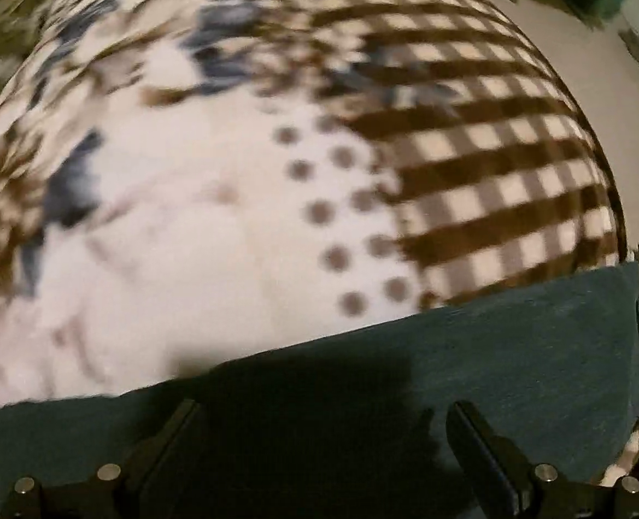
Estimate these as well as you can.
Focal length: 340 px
What's the camera's distance to the patterned blanket at (225, 223) in centimeters? Return JSON. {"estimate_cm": 13.5}
What's the camera's distance to the surface at (243, 302) in centimeters? Return JSON. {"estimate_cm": 12.8}
What's the camera's distance to the surface at (276, 279) in centimeters? Return JSON. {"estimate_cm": 13.0}
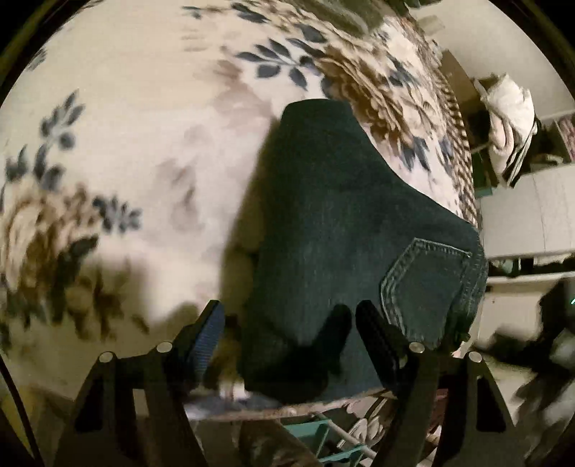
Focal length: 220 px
What's the camera's distance to the floral blanket at (126, 144) in centimeters? Return JSON. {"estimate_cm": 9.8}
What's the camera's distance to the surface at (430, 97) in centimeters? Return JSON. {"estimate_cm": 29.5}
What's the camera's distance to the surface at (313, 428) in centimeters? Return JSON. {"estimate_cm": 55.3}
